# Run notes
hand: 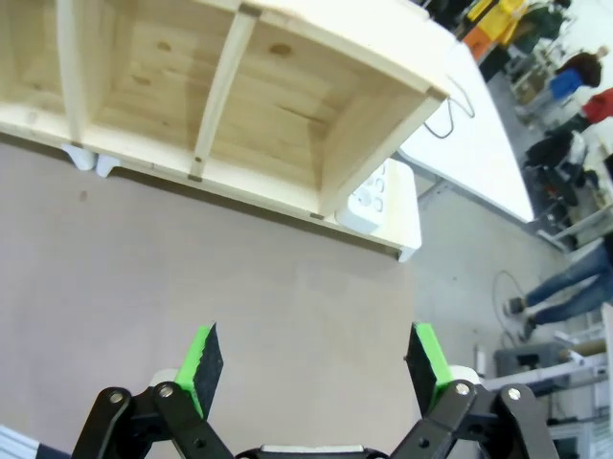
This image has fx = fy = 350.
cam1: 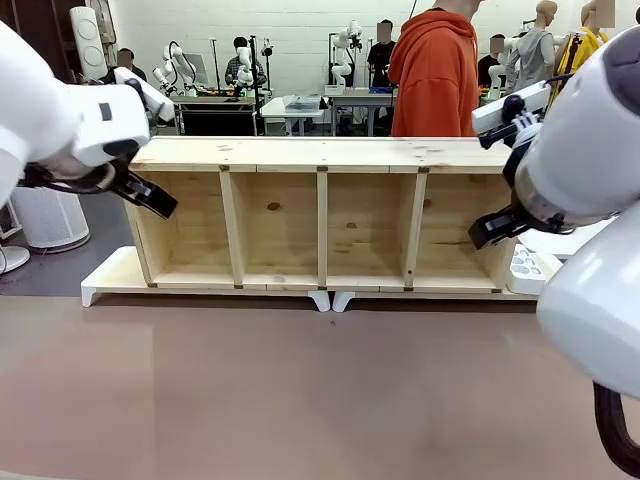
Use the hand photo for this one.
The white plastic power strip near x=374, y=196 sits 55.8 cm from the camera.
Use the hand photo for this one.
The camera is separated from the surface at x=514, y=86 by 459.6 cm.
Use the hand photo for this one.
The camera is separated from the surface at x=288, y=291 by 52.5 cm.
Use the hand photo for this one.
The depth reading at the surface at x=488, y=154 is 104.5 cm.
